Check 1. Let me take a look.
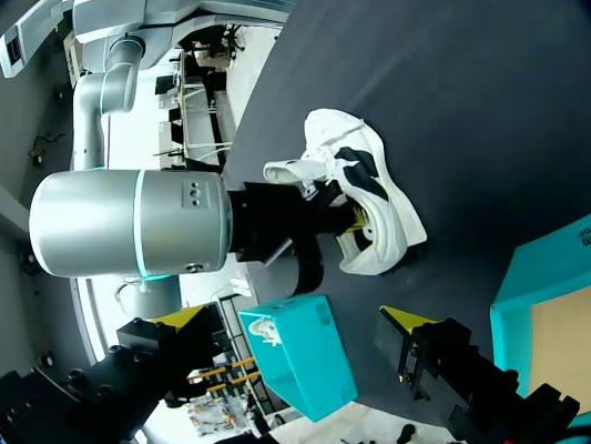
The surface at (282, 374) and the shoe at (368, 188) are 770 mm apart.
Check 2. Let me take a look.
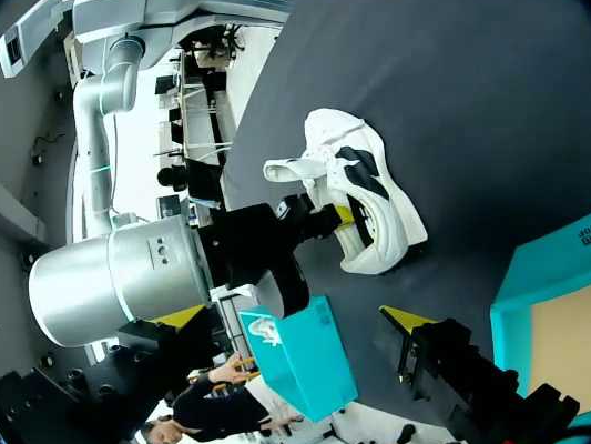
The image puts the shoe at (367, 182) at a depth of 290 mm.
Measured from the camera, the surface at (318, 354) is 466 mm away.
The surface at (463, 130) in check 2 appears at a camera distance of 212 mm.
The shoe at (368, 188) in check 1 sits 285 mm from the camera.
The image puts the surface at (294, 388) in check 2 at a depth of 608 mm.
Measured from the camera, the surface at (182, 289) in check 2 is 167 mm away.
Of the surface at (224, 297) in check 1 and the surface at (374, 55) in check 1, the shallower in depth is the surface at (374, 55) in check 1.
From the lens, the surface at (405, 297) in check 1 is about 333 mm away.
